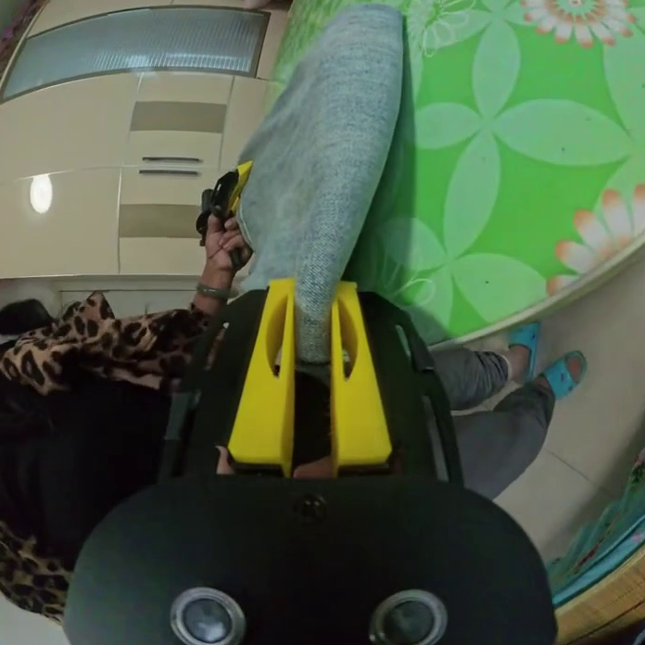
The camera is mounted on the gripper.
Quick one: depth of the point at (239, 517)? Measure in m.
Estimated at 0.042 meters.
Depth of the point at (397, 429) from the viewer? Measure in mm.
66 millimeters from the camera.
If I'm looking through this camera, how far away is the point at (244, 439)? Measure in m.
About 0.062 meters from the camera.
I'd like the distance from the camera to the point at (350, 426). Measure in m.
The depth is 0.066 meters.
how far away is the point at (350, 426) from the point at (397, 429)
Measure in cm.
About 1.3 centimeters, straight-line.
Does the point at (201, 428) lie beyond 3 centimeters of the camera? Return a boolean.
true
